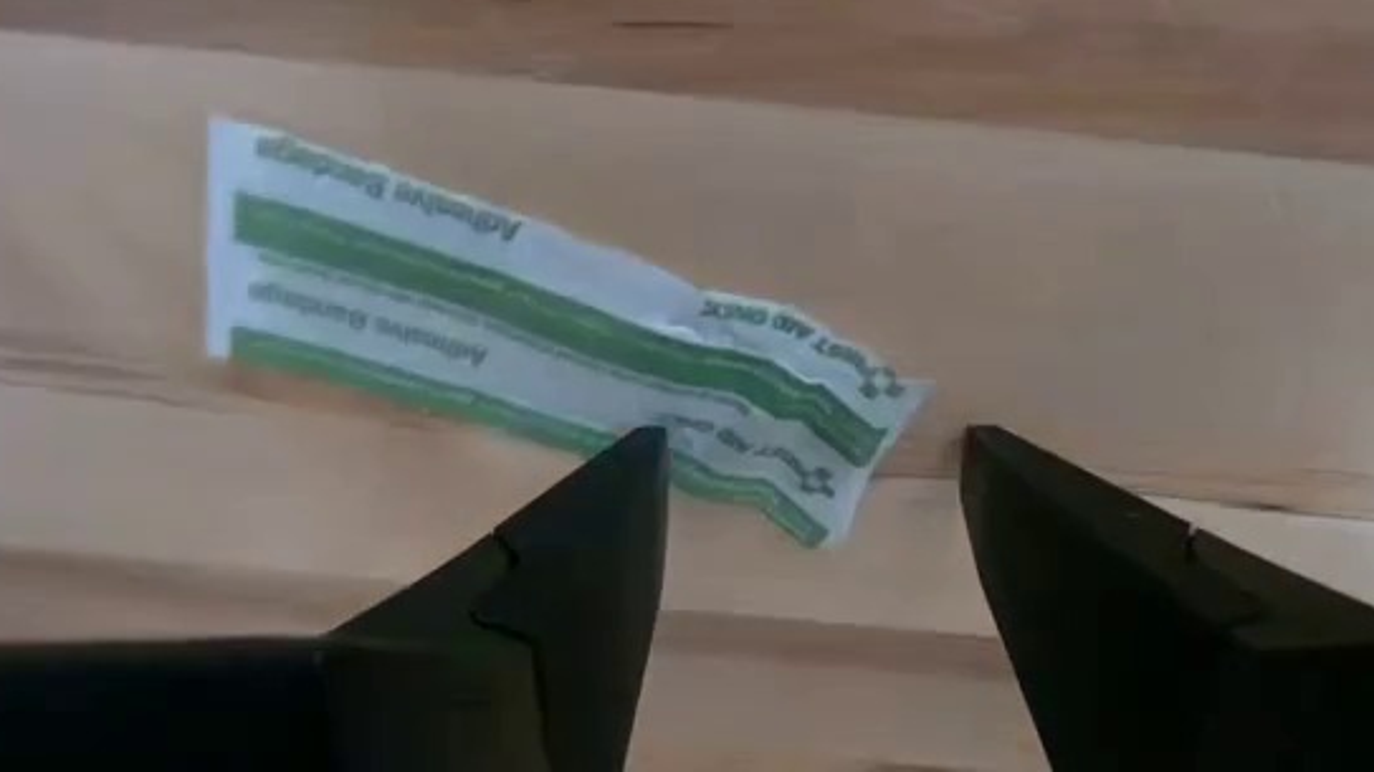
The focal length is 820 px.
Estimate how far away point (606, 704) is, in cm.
7.6
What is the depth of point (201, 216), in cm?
9.7
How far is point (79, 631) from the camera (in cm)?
15.4
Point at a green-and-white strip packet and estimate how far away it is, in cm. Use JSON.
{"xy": [393, 289], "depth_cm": 10.2}
